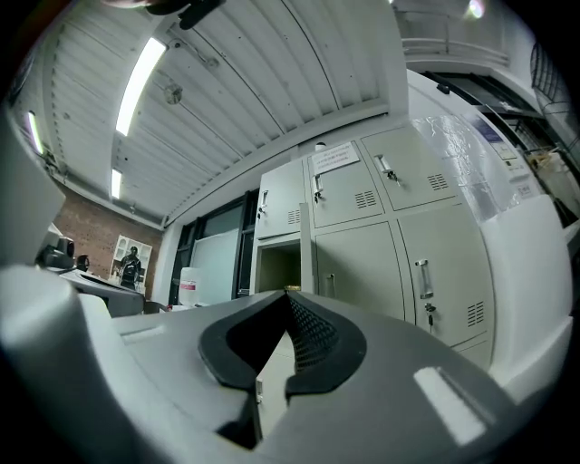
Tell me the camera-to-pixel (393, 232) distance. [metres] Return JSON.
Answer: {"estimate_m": 0.38}
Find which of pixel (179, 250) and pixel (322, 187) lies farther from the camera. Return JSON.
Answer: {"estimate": "pixel (179, 250)"}
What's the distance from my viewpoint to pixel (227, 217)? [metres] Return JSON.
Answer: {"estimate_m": 2.46}
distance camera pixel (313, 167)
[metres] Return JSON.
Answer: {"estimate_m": 0.65}
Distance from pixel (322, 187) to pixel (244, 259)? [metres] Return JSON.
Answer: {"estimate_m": 1.49}
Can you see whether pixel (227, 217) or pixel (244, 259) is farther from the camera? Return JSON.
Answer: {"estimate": "pixel (227, 217)"}
